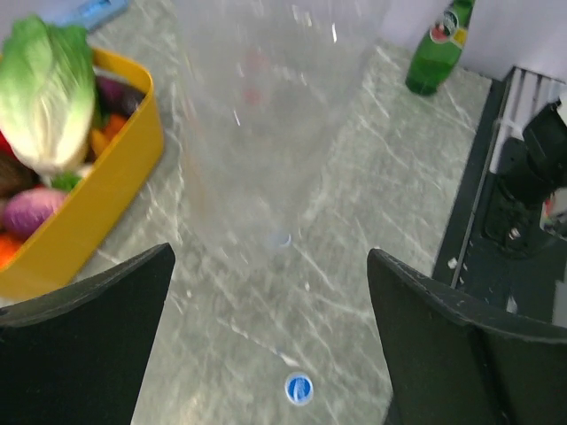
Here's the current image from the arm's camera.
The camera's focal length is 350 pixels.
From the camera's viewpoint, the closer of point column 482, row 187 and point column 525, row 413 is point column 525, row 413.
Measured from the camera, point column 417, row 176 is twenty inches away.
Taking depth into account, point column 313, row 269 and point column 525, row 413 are fifteen inches apart.
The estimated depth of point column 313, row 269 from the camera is seventeen inches.
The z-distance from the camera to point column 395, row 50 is twenty-six inches.
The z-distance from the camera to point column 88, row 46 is sixteen inches.
